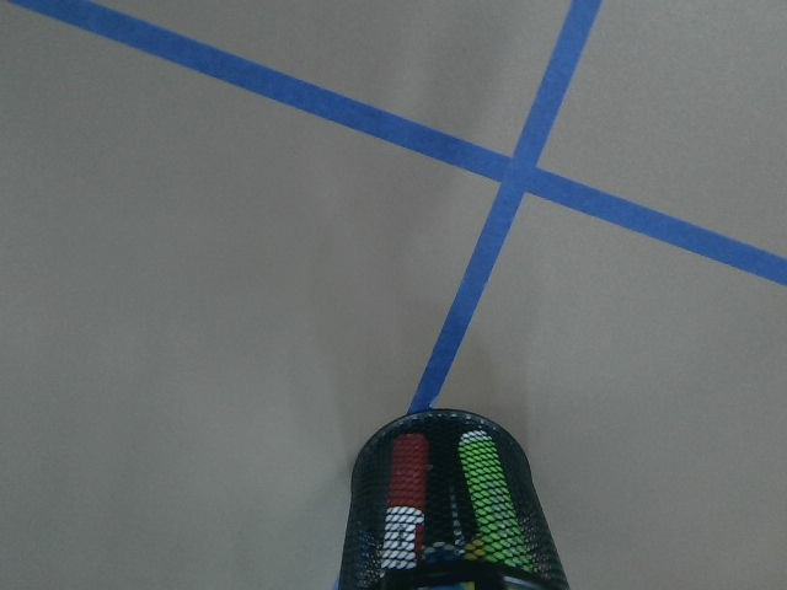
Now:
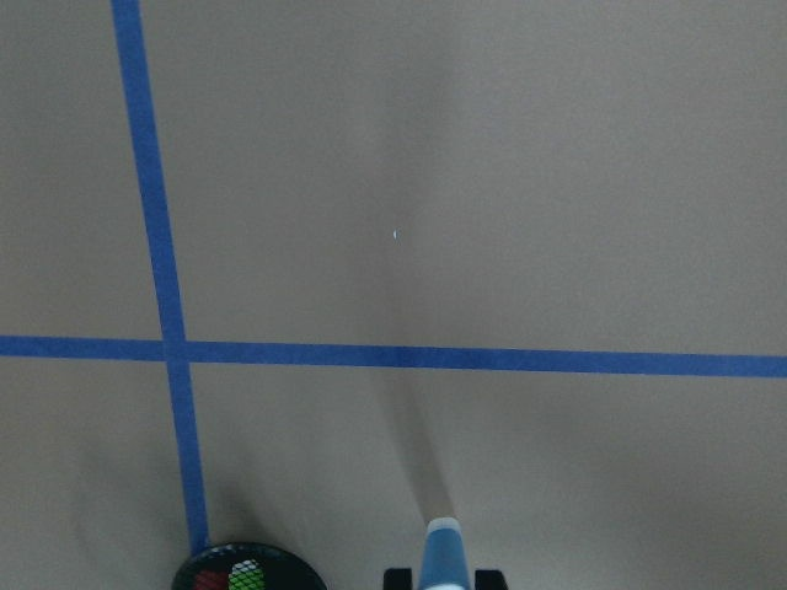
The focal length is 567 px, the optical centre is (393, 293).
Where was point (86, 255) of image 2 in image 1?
[483, 32]
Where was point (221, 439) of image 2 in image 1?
[513, 289]
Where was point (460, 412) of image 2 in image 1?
[766, 334]
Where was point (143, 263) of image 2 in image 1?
[538, 64]
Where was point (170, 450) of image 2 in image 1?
[451, 284]
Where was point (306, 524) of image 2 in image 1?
[549, 410]
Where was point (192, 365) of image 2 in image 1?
[526, 196]
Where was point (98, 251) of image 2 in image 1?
[499, 33]
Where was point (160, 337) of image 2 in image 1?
[511, 154]
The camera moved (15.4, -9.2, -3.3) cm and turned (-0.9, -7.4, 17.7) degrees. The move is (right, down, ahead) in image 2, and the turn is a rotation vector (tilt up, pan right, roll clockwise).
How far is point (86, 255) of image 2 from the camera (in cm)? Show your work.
Match in image 1: (483, 32)
Lens distortion: small
Corrected for the turn = (483, 32) rotated by (0.9, 7.4, -17.7) degrees = (471, -11)
Shift in x = 471 - 86 = 385 px
Pixels from centre = 471 - 393 = 78 px
Depth = (focal length * move right - pixels from centre * move ahead) / shift = (567 * 15.4 - 78 * (-3.3)) / 385 = (8731.8 - (-257.4)) / 385 = 8989.2 / 385 = 23.3 cm
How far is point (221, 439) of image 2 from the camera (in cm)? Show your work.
Match in image 1: (513, 289)
Lens distortion: small
Corrected for the turn = (513, 289) rotated by (0.9, 7.4, -17.7) degrees = (582, 231)
Shift in x = 582 - 221 = 361 px
Pixels from centre = 582 - 393 = 189 px
Depth = (focal length * move right - pixels from centre * move ahead) / shift = (567 * 15.4 - 189 * (-3.3)) / 361 = (8731.8 - (-623.7)) / 361 = 9355.5 / 361 = 25.9 cm
